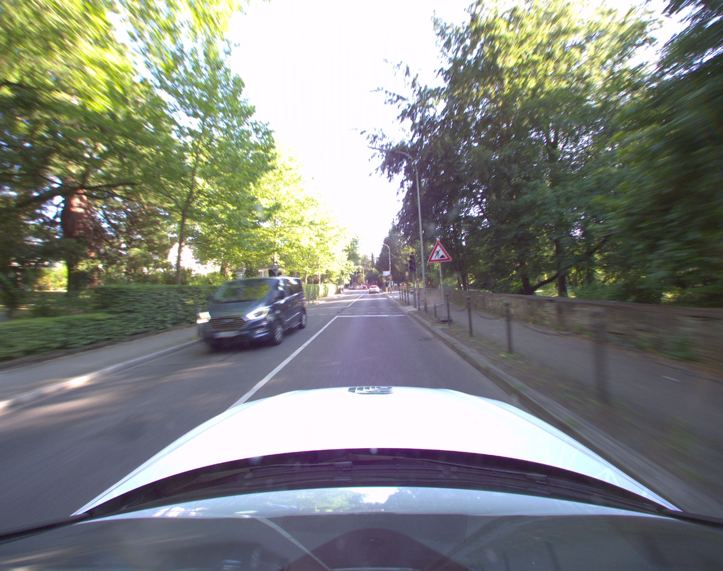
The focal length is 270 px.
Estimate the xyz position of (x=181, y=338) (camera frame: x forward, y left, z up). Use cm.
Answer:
(909, 622, -181)

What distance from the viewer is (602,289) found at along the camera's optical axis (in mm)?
10143

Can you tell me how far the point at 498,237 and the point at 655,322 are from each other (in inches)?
346

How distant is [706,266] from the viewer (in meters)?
4.93

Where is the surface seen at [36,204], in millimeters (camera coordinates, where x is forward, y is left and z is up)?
(12707, 15508, 3685)

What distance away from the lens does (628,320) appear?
510 centimetres

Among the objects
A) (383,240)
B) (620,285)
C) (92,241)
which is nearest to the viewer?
(620,285)

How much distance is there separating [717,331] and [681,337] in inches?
16.7

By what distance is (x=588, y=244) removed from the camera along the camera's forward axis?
9765 mm

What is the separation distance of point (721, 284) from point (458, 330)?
16.2 feet

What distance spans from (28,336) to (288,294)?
575 cm

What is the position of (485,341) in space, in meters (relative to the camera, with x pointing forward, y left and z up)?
(6.32, -2.77, -1.34)

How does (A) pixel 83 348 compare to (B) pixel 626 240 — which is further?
(A) pixel 83 348

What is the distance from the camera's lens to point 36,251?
13.7 metres

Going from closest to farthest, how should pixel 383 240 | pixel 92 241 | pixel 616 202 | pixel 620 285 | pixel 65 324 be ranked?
pixel 616 202, pixel 65 324, pixel 620 285, pixel 92 241, pixel 383 240

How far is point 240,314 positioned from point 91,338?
4242 millimetres

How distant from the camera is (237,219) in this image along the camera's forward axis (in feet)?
41.1

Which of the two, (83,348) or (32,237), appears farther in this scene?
(32,237)

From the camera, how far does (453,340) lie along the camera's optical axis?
6900 millimetres

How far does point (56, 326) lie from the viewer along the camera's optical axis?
6584mm

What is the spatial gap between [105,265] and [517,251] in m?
34.0

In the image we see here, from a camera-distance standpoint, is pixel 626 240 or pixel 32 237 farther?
pixel 32 237

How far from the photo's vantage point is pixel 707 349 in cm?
388
